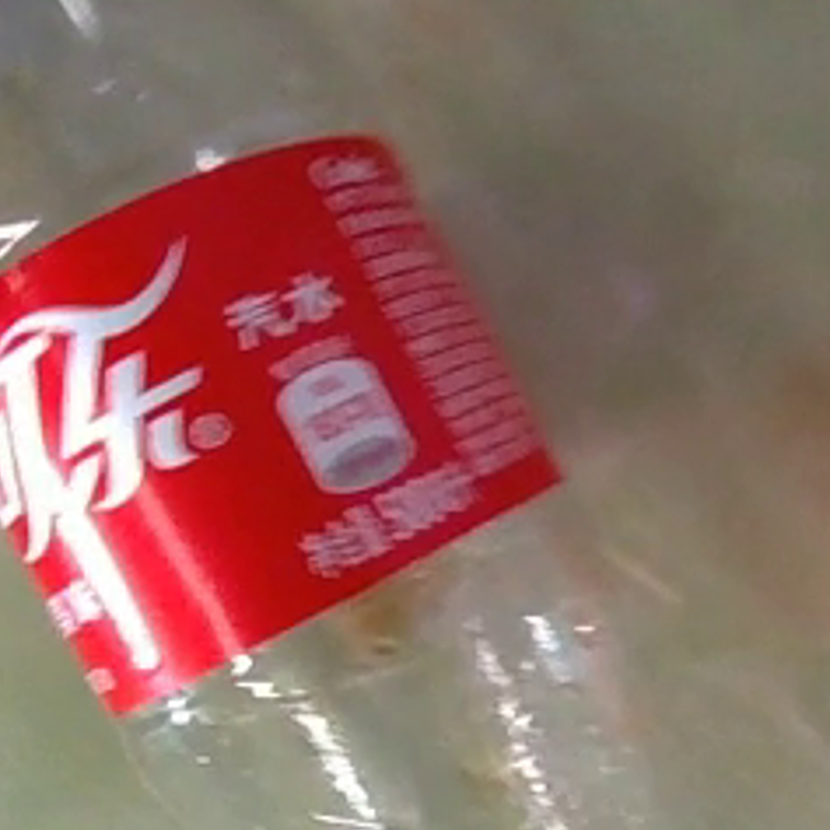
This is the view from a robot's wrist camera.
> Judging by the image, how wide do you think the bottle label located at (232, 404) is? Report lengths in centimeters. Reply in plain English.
A gripper closing on the bottle label located at (232, 404) needs an opening of about 5.6 cm.
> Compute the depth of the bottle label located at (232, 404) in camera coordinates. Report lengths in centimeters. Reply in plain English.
The bottle label located at (232, 404) lies at roughly 13.7 cm from the camera.
